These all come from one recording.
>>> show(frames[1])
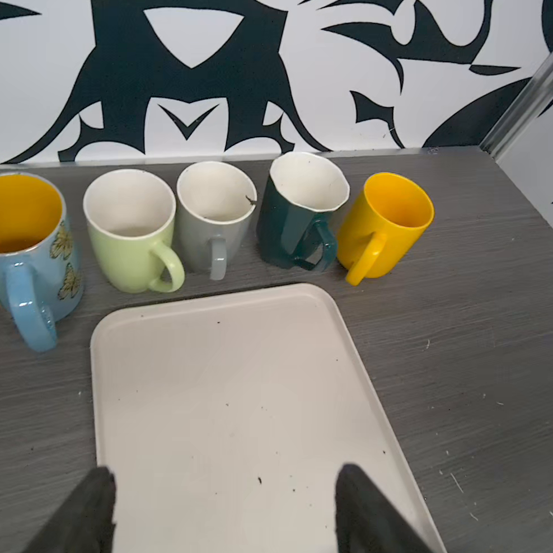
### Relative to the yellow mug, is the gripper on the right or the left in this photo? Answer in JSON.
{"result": "left"}

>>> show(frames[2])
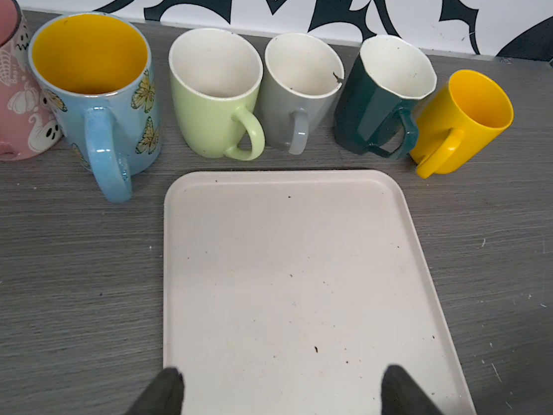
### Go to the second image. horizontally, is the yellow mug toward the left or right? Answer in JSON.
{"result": "right"}

